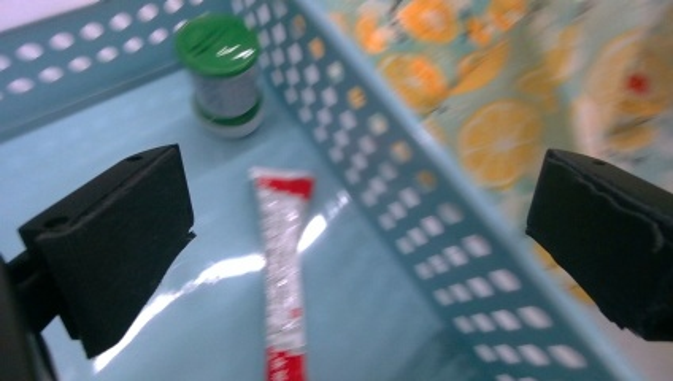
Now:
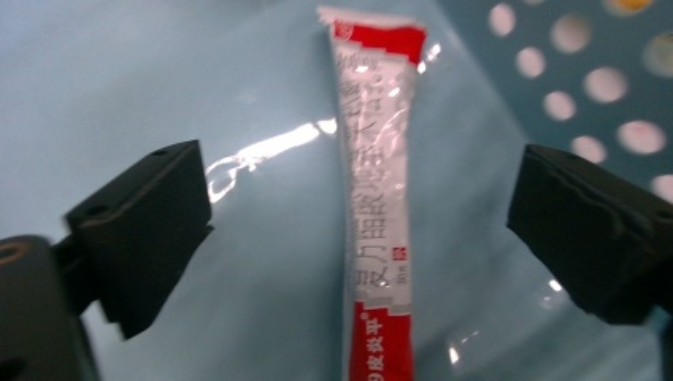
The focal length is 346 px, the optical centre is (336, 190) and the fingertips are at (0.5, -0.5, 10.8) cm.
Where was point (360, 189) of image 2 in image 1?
[271, 273]
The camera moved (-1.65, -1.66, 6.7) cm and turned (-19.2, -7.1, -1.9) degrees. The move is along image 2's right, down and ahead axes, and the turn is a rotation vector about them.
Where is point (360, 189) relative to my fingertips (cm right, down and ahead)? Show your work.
In image 1: (271, 273)
Lens distortion: small
Corrected for the turn = (271, 273) rotated by (19.2, 7.1, 1.9) degrees = (315, 154)
Parallax in x = 315 - 360 = -45 px
Pixels from centre = 315 - 336 = -21 px
Depth = (focal length × move right - pixels from centre × move ahead) / parallax = (346 × (-1.65) - (-21) × 6.7) / (-45) = (-570.9 - (-140.7)) / (-45) = -430.2 / (-45) = 9.6 cm
Right of the camera = (x - centre x) × depth / focal length = (360 - 336) × 9.6 / 346 = 0.7 cm
Down from the camera = (y - centre y) × depth / focal length = (189 - 190) × 9.6 / 346 = 0.0 cm
From the fingertips = (right, down, depth) - fingertips = (0.7, 0.0, 9.6) - (0.5, -0.5, 10.8) = (0.2, 0.5, -1.2) cm
Would the fingertips close on that exact spot? yes
